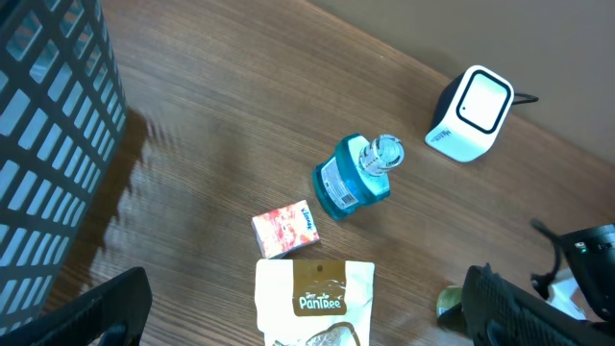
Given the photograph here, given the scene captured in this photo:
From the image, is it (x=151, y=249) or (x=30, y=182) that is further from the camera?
(x=151, y=249)

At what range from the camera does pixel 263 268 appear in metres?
0.36

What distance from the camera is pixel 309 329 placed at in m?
0.35

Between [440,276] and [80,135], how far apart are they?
0.46 meters

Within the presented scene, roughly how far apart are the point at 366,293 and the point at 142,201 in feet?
0.98

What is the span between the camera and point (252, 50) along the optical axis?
1.569 feet

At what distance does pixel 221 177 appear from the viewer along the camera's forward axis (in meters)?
0.41

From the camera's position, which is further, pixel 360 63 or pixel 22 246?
pixel 360 63

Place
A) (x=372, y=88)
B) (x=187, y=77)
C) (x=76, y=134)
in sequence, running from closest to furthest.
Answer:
(x=76, y=134)
(x=187, y=77)
(x=372, y=88)

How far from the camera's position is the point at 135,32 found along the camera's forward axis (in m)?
0.44

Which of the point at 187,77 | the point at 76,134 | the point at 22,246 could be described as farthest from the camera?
the point at 187,77

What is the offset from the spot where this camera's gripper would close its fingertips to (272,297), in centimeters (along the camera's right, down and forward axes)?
(-4.0, 10.8, 26.0)

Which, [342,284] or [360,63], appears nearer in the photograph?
[342,284]

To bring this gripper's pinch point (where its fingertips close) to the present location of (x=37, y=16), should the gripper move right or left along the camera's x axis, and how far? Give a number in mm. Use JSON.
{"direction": "left", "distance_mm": 148}

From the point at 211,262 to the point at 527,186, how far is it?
0.53m

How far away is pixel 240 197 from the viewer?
407 millimetres

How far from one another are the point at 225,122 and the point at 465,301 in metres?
0.39

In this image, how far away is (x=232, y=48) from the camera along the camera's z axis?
470 mm

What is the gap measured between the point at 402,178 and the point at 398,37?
25.6cm

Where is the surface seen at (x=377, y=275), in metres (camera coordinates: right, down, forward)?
(0.094, 0.139, 0.424)

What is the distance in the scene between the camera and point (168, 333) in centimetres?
34.3

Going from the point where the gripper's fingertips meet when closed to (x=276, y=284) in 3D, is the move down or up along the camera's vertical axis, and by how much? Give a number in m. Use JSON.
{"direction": "down", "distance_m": 0.095}

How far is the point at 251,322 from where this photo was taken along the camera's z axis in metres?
0.37

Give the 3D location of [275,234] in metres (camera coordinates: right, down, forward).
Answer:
(-0.039, 0.074, 0.374)

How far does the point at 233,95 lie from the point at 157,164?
0.14 m

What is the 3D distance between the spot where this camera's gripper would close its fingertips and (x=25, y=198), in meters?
0.22

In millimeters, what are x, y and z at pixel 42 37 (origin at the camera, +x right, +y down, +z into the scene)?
(-154, -79, 179)
